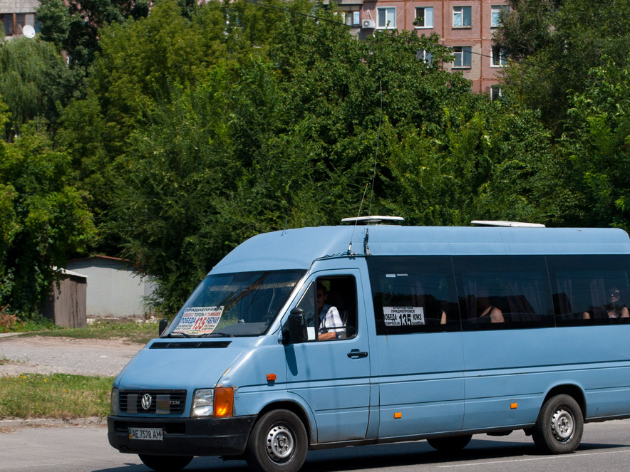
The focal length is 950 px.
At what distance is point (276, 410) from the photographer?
9.64 meters

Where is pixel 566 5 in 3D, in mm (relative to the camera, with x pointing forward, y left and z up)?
(53067, -14095, 12920)

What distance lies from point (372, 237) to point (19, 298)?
28535mm

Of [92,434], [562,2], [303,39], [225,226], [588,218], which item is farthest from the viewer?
[562,2]

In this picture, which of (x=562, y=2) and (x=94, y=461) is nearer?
(x=94, y=461)

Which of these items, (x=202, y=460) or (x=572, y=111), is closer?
(x=202, y=460)

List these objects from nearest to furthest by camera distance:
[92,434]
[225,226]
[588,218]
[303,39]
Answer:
1. [92,434]
2. [225,226]
3. [588,218]
4. [303,39]

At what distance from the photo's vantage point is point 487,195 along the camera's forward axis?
31.2 metres

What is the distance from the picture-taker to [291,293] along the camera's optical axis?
1005cm

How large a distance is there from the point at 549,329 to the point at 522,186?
23.7 meters

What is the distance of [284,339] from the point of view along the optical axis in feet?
32.0

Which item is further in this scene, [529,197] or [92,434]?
[529,197]

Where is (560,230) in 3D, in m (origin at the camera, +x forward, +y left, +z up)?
(12.70, -3.29, 0.08)

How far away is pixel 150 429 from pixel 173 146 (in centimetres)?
2509

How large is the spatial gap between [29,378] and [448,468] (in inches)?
391

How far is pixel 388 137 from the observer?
35496mm

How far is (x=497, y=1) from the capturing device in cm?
7221

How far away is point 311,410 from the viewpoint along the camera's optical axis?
32.3ft

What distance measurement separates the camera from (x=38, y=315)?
37.3m

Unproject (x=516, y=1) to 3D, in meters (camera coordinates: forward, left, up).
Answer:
(63.42, -13.44, 15.70)

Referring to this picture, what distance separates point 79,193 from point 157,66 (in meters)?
17.0

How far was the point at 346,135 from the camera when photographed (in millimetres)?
37416

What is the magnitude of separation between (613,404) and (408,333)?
3.53 metres
